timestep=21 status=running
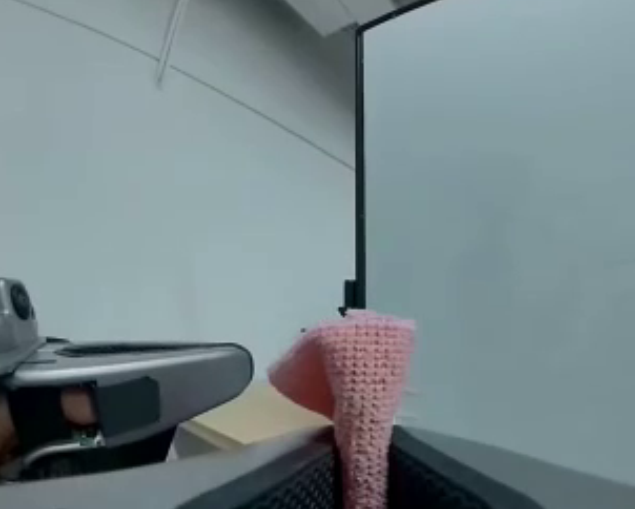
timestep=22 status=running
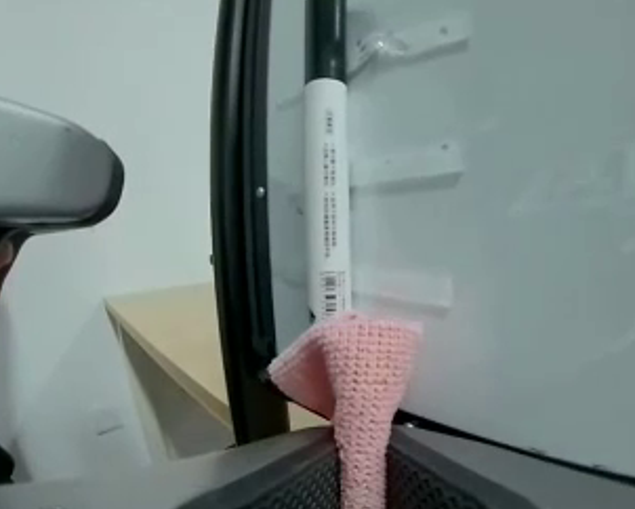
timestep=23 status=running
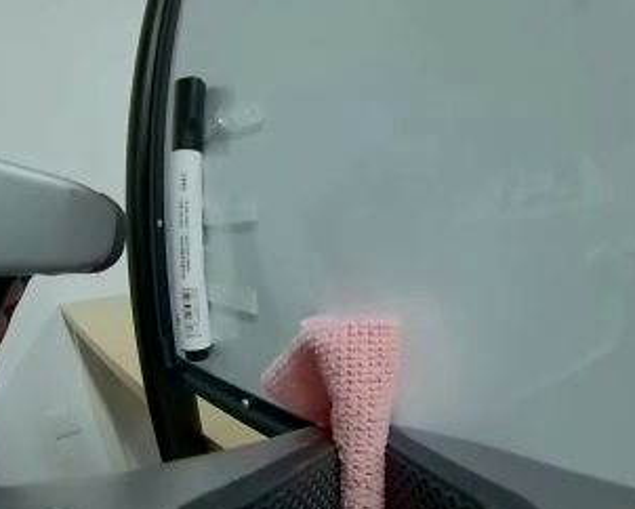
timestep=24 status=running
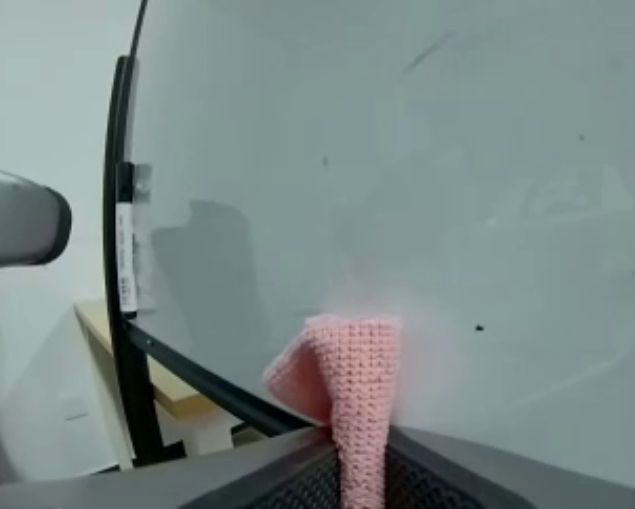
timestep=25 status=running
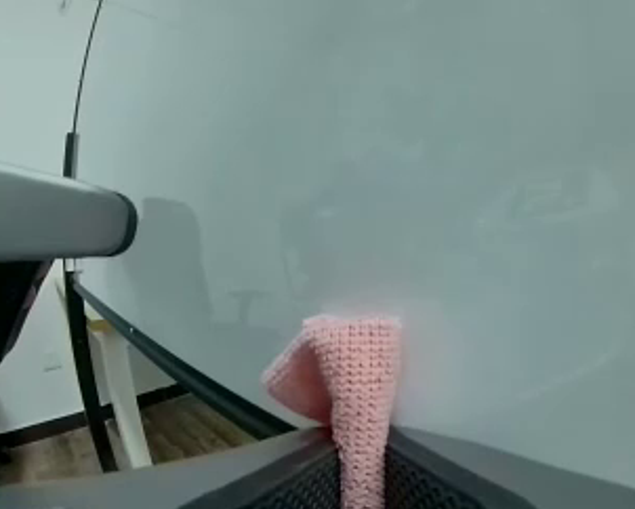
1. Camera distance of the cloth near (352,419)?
Approximately 90 mm
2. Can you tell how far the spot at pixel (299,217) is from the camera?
Approximately 134 mm
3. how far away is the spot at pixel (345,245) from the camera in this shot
Approximately 116 mm
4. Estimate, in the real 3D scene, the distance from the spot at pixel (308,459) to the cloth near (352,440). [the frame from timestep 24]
Approximately 16 mm
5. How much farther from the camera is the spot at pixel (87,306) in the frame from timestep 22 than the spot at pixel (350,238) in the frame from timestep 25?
751 mm
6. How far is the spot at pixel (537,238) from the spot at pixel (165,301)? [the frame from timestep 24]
Approximately 249 mm
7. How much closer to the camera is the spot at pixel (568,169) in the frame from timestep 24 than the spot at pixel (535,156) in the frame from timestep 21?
331 mm
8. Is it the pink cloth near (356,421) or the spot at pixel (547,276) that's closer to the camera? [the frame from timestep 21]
The pink cloth near (356,421)
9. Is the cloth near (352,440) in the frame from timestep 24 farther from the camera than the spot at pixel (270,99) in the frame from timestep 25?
Nope
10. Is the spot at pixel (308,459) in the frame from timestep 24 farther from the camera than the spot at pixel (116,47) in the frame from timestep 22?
Nope
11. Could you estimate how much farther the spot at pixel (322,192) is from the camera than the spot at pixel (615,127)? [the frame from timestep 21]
Approximately 1750 mm
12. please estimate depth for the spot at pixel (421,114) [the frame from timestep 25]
Approximately 95 mm
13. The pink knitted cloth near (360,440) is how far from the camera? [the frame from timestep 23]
Approximately 89 mm
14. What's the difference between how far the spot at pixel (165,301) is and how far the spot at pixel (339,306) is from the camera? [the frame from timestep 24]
Approximately 126 mm
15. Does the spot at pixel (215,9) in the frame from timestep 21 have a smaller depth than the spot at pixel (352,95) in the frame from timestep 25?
Nope
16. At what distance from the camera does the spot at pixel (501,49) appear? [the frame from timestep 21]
Approximately 443 mm
